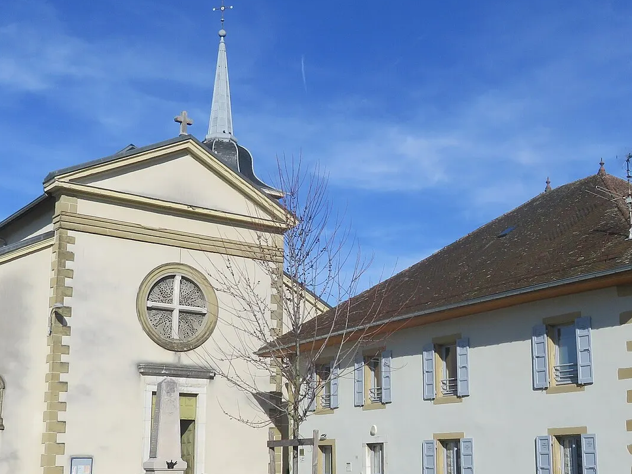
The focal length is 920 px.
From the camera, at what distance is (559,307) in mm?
18578

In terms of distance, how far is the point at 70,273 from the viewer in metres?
26.7

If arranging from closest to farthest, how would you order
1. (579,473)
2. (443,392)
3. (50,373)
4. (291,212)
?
(291,212) < (579,473) < (443,392) < (50,373)

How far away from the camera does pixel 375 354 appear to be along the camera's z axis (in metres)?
23.8

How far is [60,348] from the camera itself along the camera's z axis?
1020 inches

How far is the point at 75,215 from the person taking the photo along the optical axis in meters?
27.1

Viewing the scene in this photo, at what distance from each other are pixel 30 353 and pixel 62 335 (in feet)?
3.32

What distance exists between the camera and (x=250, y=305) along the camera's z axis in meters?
15.4

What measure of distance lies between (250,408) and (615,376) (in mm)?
14396

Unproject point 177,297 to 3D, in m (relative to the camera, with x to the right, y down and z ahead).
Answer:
(-4.26, 1.88, 28.68)

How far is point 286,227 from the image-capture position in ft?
47.5

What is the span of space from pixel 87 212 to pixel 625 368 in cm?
1667

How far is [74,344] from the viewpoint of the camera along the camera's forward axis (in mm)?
26281

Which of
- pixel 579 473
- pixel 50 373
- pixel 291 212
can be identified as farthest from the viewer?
pixel 50 373

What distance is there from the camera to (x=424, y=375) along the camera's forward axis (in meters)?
21.8

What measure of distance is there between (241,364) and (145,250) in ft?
15.7

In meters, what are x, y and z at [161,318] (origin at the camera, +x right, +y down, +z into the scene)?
(-4.72, 2.52, 28.38)

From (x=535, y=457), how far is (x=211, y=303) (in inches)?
533

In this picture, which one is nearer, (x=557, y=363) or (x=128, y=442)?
(x=557, y=363)

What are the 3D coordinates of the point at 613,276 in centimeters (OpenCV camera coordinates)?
(553, 73, 1679)

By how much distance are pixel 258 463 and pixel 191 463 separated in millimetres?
2239

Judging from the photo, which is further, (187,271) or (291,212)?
(187,271)

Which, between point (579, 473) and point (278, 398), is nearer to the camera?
point (579, 473)
